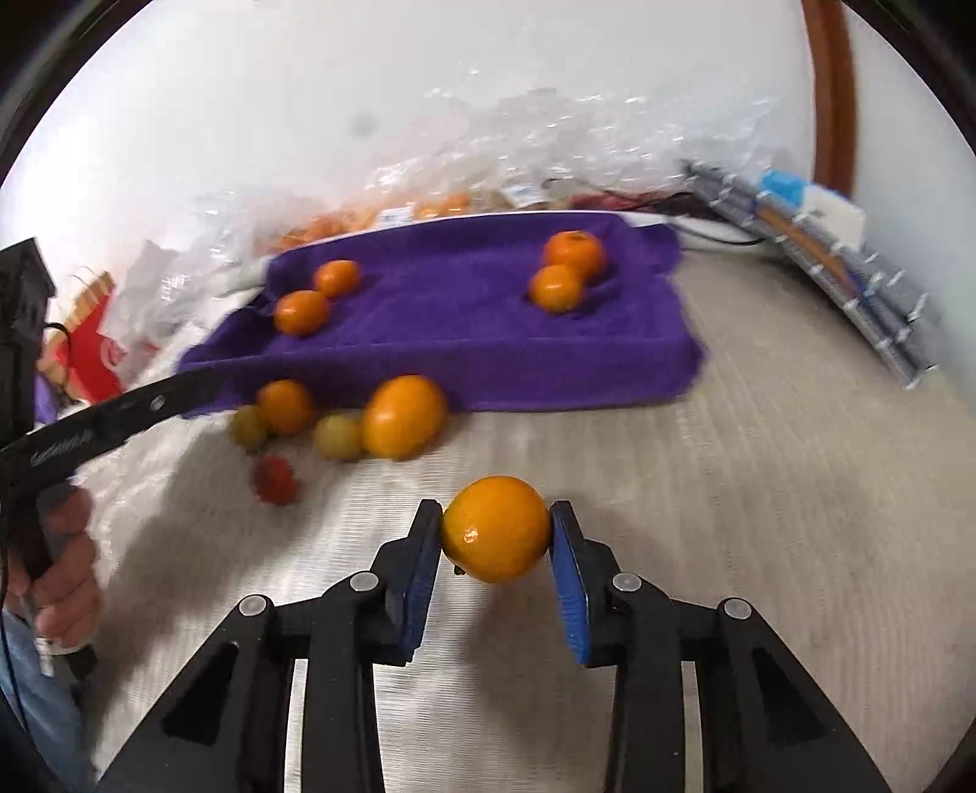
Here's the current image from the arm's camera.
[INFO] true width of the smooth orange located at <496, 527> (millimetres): 30
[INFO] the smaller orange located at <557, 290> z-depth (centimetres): 21.9
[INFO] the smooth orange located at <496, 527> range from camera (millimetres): 98
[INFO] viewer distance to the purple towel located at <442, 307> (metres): 0.261
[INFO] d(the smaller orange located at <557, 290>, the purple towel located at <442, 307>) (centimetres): 8.6
